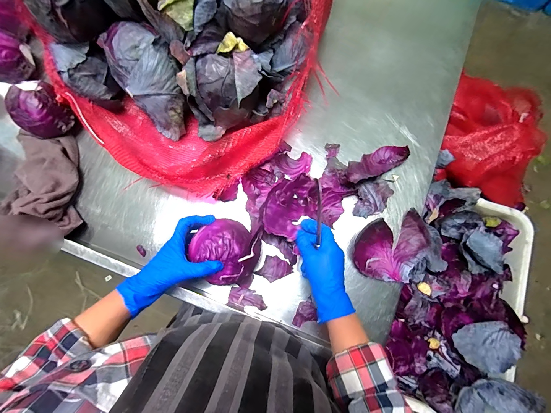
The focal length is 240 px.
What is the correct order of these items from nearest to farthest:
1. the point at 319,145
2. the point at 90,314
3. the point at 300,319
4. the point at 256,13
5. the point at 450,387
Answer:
the point at 90,314 → the point at 256,13 → the point at 300,319 → the point at 319,145 → the point at 450,387

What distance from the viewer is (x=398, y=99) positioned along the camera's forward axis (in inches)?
21.20

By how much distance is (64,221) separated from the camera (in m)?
0.494

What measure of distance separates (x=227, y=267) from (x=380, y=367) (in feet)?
0.832

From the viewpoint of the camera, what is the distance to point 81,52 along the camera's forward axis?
46.2cm

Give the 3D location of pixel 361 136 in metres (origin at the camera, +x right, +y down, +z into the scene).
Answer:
(0.189, -0.155, 0.534)

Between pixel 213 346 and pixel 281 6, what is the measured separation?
501 mm

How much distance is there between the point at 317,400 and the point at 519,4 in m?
2.239

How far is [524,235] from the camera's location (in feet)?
2.238

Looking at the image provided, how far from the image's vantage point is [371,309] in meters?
0.469

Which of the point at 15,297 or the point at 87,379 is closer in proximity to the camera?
the point at 87,379

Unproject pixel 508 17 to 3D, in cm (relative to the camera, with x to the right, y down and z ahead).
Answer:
(138.2, -112.3, 144.5)

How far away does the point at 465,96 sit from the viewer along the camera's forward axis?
36.87 inches

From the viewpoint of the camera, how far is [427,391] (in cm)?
59.6

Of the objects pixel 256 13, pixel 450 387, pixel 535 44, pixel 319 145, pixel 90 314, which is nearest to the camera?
pixel 90 314

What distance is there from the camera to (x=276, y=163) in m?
0.520

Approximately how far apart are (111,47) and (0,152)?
0.368 metres

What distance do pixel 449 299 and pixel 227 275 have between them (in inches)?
23.43

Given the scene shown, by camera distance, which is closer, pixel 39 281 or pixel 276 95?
pixel 276 95

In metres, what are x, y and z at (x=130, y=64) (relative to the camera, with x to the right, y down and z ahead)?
(-0.265, -0.259, 0.444)

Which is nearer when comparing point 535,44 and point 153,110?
point 153,110

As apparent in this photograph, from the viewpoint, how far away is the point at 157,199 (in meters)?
0.519

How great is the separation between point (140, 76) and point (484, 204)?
3.023ft
